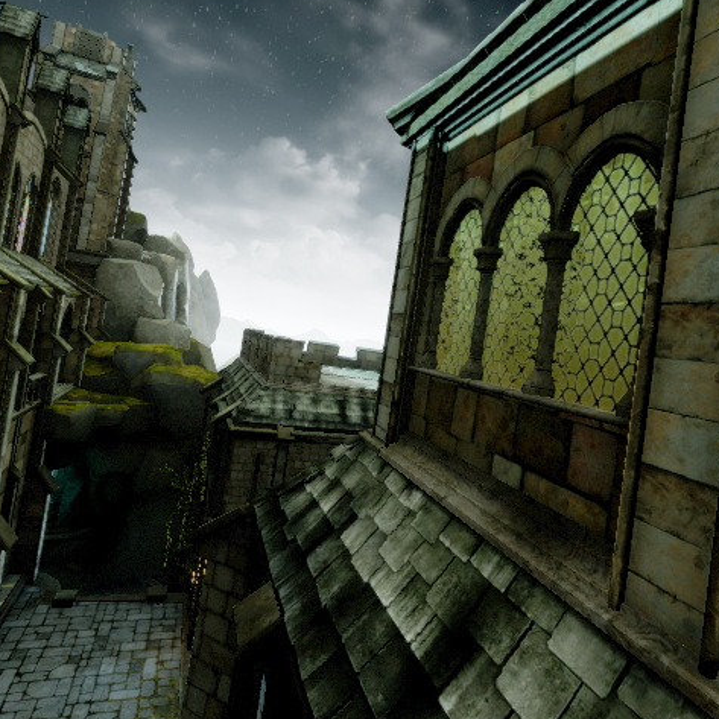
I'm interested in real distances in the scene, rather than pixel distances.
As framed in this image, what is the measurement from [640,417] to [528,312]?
4.40m

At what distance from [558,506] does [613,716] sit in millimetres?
1217

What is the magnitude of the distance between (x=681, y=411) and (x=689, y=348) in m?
0.31

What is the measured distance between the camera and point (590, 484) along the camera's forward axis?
10.2 ft

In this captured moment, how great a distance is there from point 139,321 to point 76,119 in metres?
14.7

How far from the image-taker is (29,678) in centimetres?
1918

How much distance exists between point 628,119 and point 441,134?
285 centimetres

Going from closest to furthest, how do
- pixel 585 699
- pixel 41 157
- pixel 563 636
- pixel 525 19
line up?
pixel 585 699 → pixel 563 636 → pixel 525 19 → pixel 41 157

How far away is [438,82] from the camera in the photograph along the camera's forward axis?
5859 mm

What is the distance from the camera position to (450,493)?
14.3ft

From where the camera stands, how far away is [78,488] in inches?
1226

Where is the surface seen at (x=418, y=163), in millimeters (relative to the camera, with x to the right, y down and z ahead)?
(757, -2491, 5944)

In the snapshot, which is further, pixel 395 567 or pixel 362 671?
pixel 395 567

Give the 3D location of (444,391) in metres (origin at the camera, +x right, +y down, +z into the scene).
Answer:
(0.88, 0.31, 5.01)

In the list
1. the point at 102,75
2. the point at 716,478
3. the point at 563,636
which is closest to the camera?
the point at 716,478

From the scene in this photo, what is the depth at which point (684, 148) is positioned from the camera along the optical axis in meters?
2.49

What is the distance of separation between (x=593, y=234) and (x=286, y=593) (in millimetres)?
4250

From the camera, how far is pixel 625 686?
2373 mm

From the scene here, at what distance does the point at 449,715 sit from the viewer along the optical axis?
2921 mm

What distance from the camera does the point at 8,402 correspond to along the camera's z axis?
61.2 feet

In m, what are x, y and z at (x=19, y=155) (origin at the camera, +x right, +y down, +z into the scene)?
(-17.33, -10.46, 24.64)

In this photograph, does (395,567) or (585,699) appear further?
(395,567)

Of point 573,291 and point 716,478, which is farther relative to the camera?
point 573,291
